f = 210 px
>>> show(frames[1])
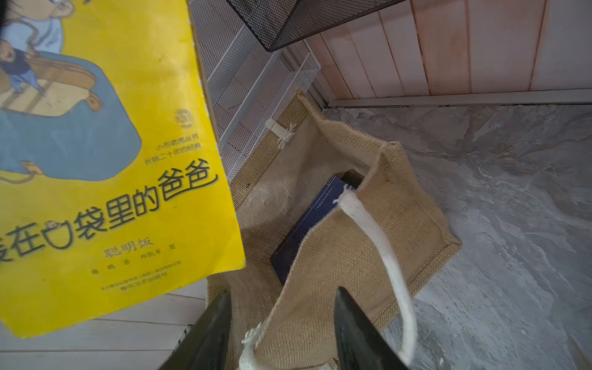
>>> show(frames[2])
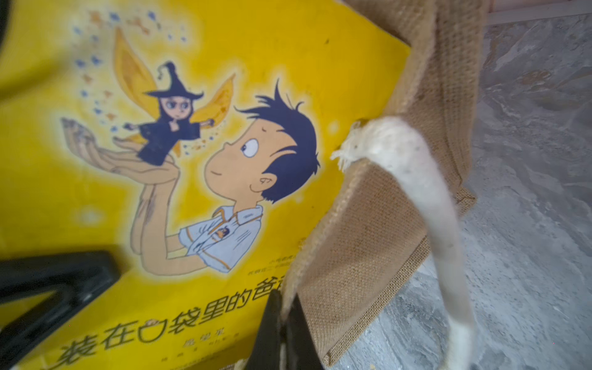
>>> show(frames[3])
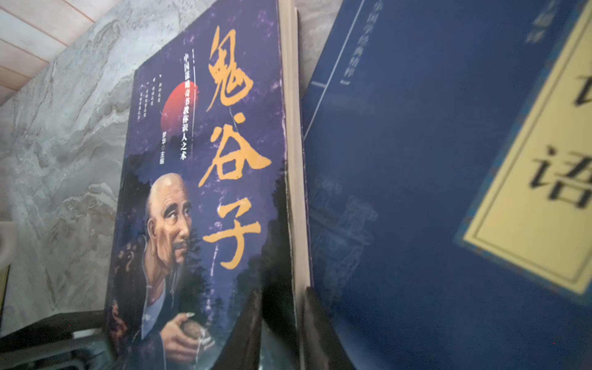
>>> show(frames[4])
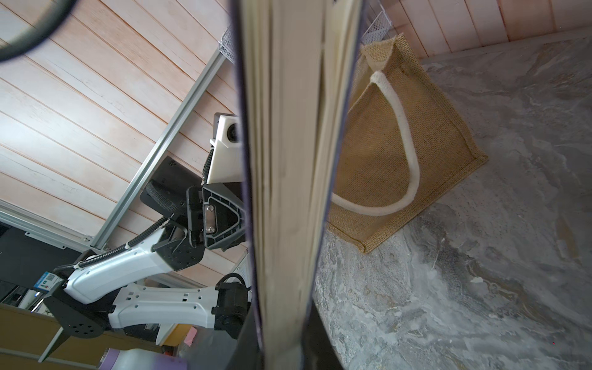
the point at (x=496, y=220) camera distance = 11.1 inches
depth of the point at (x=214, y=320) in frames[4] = 16.0 inches
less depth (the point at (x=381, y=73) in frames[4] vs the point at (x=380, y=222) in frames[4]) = the point at (x=381, y=73) in frames[4]
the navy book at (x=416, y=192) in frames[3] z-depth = 3.3 inches
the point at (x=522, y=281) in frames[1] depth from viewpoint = 9.4 inches
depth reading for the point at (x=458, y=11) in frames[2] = 2.4 inches
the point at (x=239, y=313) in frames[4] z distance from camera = 16.1 inches
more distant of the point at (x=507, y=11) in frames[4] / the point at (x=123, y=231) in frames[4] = the point at (x=123, y=231) in frames[4]
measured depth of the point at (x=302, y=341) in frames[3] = 3.1 inches
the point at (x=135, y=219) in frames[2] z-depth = 2.6 inches
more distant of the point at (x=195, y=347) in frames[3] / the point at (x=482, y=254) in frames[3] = the point at (x=195, y=347) in frames[3]
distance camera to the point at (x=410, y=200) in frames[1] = 8.2 inches
